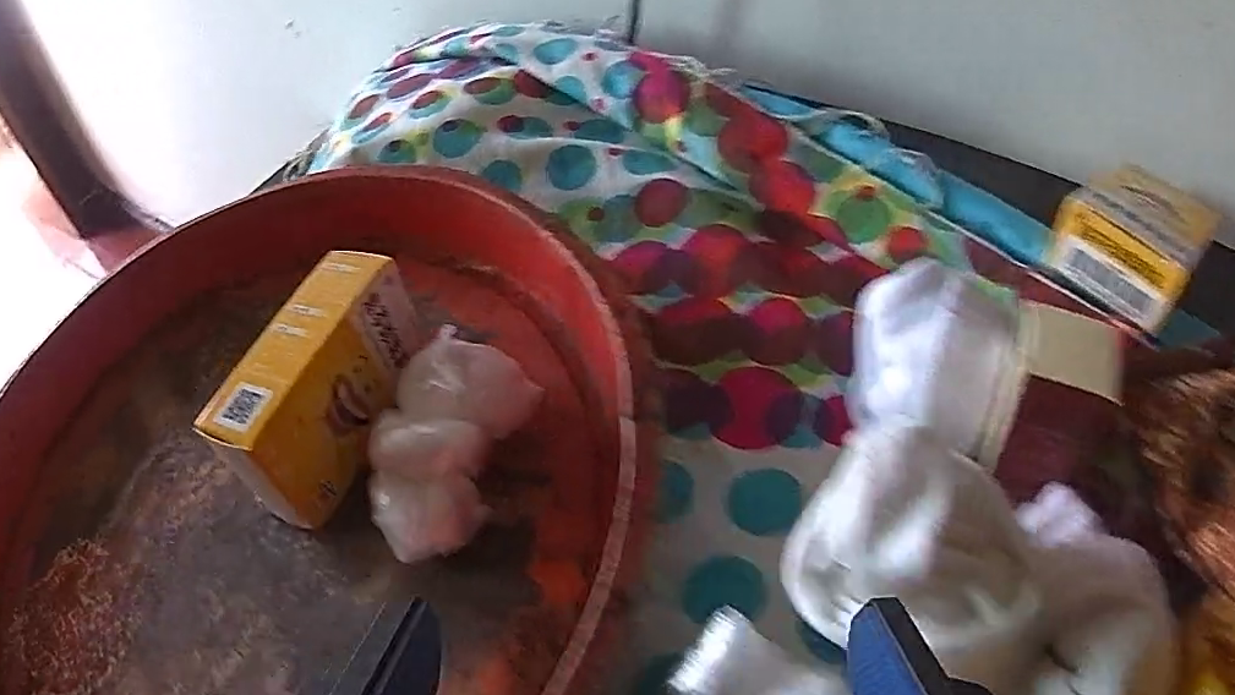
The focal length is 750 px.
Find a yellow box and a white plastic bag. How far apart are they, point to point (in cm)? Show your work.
Yellow box: at (304, 381), depth: about 22.1 cm
White plastic bag: at (438, 454), depth: about 22.6 cm
Gap in the image plane: about 5.0 cm
Depth gap = 22.6 - 22.1 = 0.5 cm
Straight-line distance = sqrt(gap in the image plane^2 + depth gap^2) = sqrt(5.0^2 + 0.5^2) = 5.0 cm
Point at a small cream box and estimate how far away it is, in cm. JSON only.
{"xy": [1075, 350], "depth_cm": 17.4}
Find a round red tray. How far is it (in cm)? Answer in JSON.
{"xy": [610, 344], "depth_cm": 22.8}
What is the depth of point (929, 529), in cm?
13.9
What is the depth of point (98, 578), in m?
0.243
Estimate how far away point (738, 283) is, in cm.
28.5
